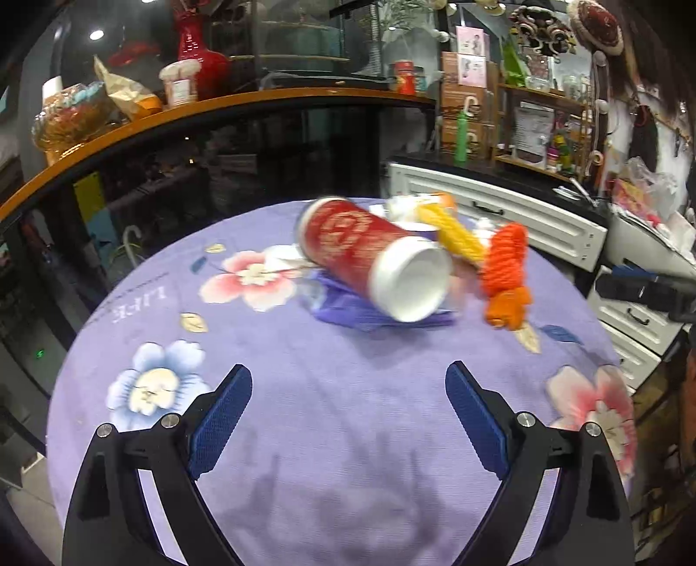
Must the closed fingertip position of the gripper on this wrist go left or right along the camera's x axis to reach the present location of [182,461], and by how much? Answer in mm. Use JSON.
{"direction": "left", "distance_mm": 46}

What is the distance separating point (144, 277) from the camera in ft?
1.225

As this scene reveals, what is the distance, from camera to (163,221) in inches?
44.70

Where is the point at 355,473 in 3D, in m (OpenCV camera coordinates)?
(0.004, 0.123, 0.152)

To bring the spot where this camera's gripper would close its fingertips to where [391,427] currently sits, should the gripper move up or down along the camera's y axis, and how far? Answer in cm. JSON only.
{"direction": "down", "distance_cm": 6.6}

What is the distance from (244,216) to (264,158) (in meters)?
1.254

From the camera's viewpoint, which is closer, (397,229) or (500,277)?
(397,229)

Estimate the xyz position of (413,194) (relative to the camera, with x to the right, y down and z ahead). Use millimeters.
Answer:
(233, -357, 910)

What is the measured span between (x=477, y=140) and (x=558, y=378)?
100.0cm

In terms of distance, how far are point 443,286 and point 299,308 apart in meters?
0.159

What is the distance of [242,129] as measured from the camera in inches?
70.54

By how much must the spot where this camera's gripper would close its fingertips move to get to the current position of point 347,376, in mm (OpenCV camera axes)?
(-1, 37, 89)

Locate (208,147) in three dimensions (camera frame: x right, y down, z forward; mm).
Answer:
(-1321, -1358, 1977)

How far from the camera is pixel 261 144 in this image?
1774 millimetres

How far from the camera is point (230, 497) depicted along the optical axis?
0.132 metres

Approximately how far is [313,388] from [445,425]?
0.111 meters

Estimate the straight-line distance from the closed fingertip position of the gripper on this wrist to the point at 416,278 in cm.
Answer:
9.2

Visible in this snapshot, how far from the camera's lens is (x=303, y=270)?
0.352 m

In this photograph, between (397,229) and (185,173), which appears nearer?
(397,229)

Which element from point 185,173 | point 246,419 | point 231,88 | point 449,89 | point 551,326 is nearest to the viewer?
point 246,419

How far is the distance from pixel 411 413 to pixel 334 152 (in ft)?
5.321

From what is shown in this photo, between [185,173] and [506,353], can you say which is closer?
[506,353]

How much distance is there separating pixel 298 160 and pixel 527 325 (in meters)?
1.598

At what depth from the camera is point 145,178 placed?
3.614 ft

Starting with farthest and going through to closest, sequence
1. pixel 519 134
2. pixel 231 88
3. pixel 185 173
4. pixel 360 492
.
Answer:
pixel 185 173
pixel 519 134
pixel 231 88
pixel 360 492

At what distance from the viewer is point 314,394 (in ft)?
0.677

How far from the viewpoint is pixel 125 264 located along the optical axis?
62.6 cm
